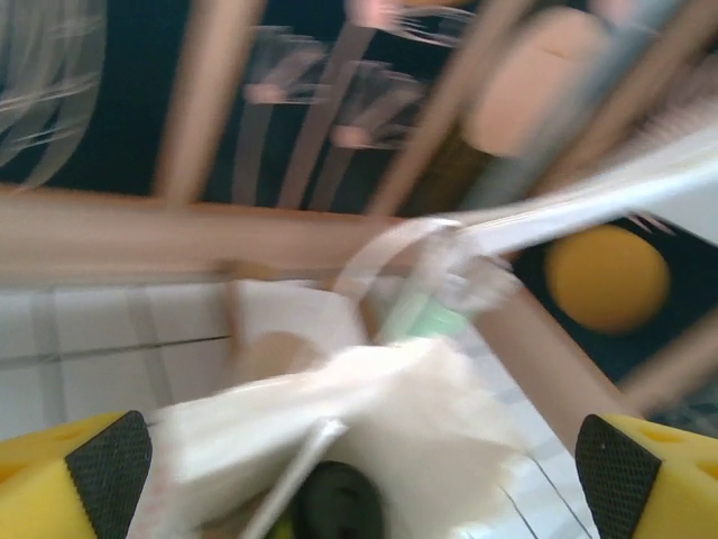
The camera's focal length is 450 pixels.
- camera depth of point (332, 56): 52.3cm
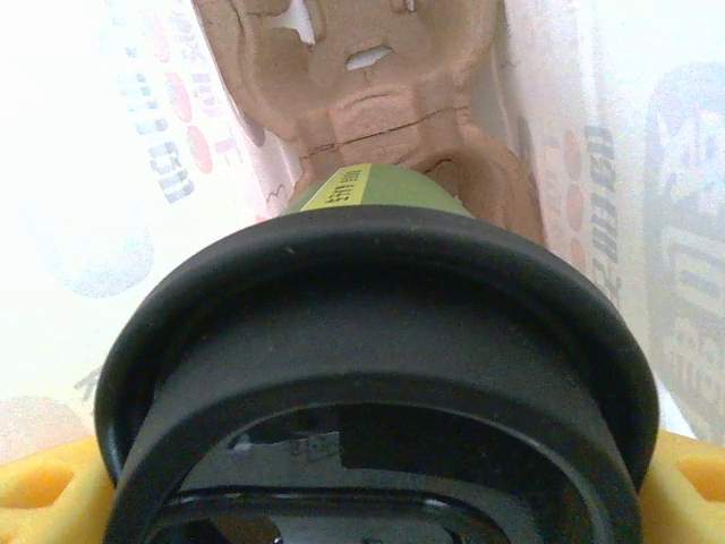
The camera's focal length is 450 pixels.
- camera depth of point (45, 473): 7.1cm
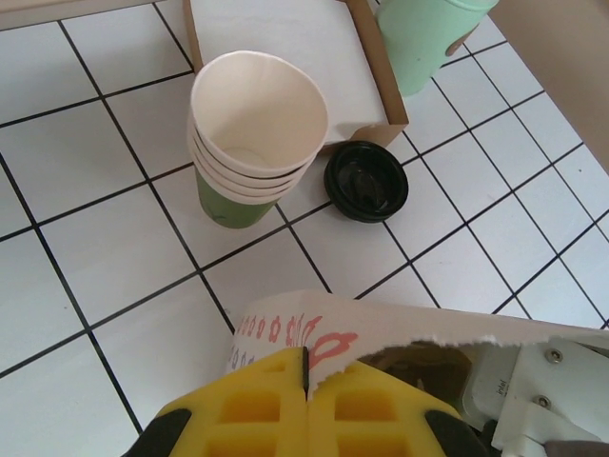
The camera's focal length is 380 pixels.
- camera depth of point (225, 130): 30.4cm
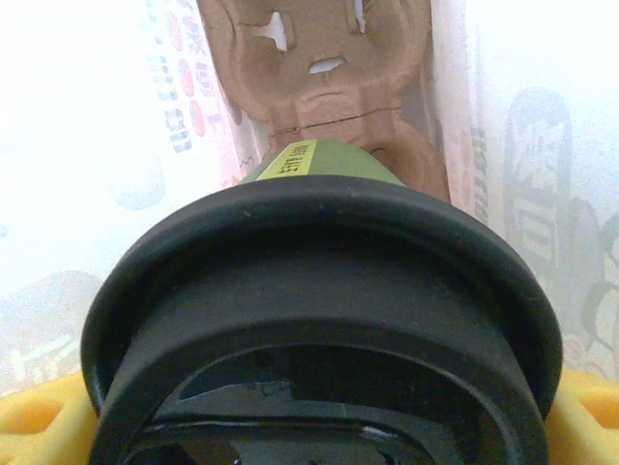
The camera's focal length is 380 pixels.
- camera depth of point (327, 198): 6.2cm
